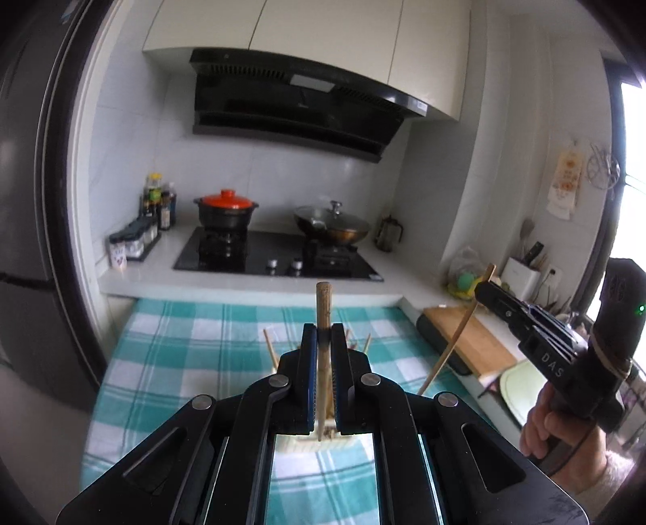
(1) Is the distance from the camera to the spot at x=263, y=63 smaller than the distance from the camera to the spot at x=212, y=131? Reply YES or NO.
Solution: YES
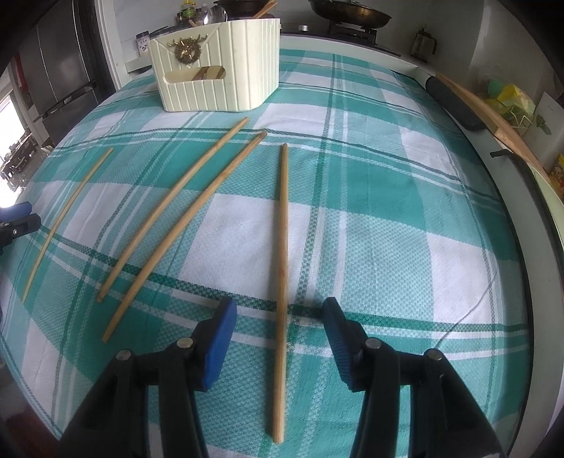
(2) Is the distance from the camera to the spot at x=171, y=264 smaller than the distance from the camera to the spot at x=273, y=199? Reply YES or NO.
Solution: YES
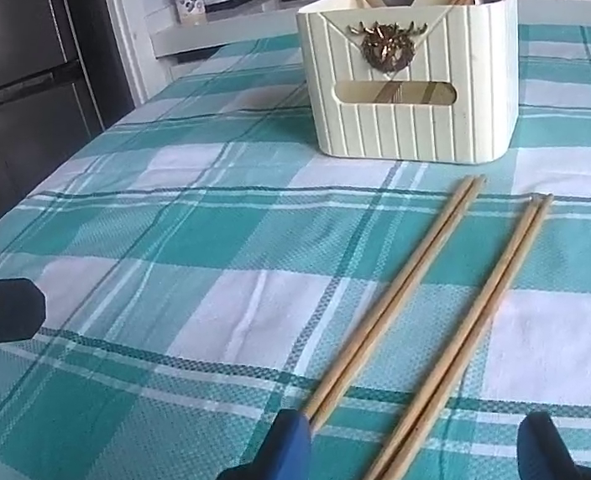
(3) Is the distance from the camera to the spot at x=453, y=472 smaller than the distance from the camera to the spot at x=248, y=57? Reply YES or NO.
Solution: YES
